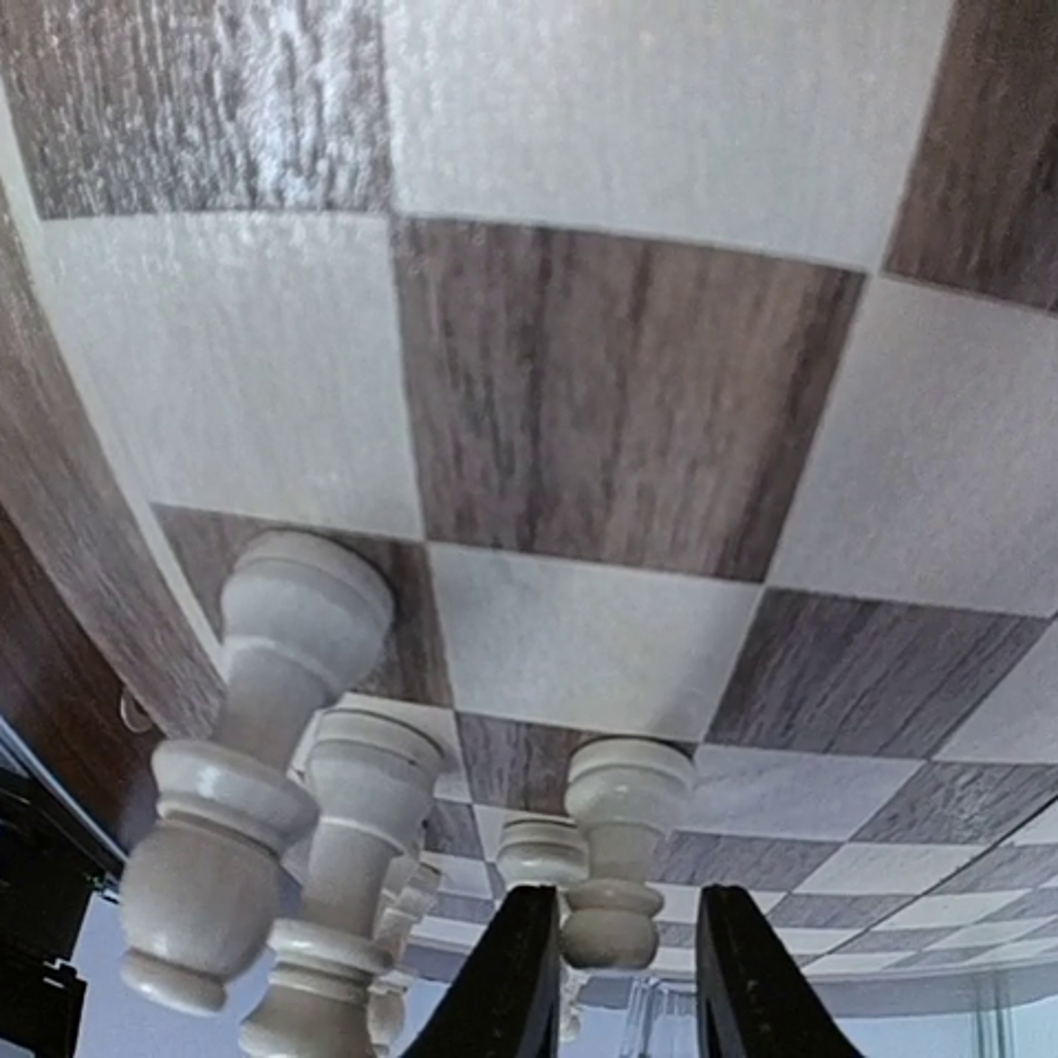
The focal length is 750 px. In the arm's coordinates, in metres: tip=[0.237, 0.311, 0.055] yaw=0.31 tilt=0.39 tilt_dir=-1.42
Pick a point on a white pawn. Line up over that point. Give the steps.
White pawn: at (307, 607)
Spot straight below the gripper: (634, 810)
Offset right in the image ≈ -0.028 m
Offset up in the image ≈ 0.056 m
Image right, in the arm's axes = (cos(yaw), sin(yaw)) = (cos(0.31), sin(0.31)) = (0.952, 0.305)
Image up, in the arm's axes = (-sin(yaw), cos(yaw)) = (-0.305, 0.952)
Move = offset right × image right + offset up × image up = -0.028 × (0.952, 0.305) + 0.056 × (-0.305, 0.952) = (-0.044, 0.045) m
Goal = tip + move = (0.237, 0.311) + (-0.044, 0.045) = (0.193, 0.356) m
Length of the move = √((-0.044)² + 0.045²) = 0.063 m
Lined up to begin with (within 0.02 m)? 0.063 ≥ 0.02, so no
